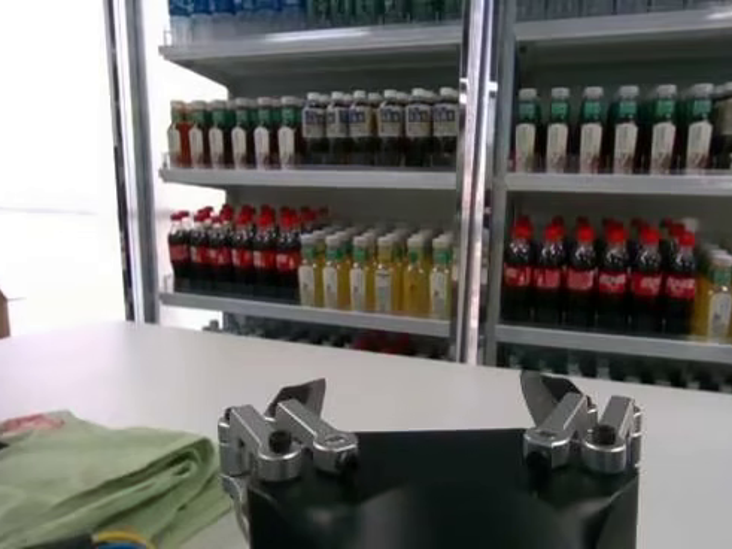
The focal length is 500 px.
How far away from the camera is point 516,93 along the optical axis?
112.9 centimetres

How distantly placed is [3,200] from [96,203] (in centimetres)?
60.2

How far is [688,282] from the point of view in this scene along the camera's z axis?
993 mm

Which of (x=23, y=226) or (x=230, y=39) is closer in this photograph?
(x=230, y=39)

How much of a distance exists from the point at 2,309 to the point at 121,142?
173.5 cm

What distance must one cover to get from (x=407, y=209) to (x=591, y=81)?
0.620 meters

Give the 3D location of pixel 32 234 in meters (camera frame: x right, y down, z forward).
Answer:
(-1.669, -0.198, 2.645)

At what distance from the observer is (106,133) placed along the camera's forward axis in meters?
2.356

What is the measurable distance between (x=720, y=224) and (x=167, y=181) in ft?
5.044

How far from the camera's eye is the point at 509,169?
1109mm

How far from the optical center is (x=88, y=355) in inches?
30.74

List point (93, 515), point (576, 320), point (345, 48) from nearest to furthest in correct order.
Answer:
point (93, 515)
point (576, 320)
point (345, 48)

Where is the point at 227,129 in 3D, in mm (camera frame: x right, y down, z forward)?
(-380, -402, 1414)

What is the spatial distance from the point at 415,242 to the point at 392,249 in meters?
0.064

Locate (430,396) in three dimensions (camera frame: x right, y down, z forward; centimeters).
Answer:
(8.1, 15.2, 61.3)

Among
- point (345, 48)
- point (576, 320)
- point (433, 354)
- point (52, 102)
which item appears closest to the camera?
point (576, 320)

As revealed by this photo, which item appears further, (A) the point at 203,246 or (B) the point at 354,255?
(A) the point at 203,246

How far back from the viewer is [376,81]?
1479mm

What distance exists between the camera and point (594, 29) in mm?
1025

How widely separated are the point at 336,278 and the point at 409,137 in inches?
15.75

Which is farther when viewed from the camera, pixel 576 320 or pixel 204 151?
pixel 204 151

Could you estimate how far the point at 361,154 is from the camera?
4.207ft

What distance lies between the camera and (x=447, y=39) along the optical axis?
44.90 inches
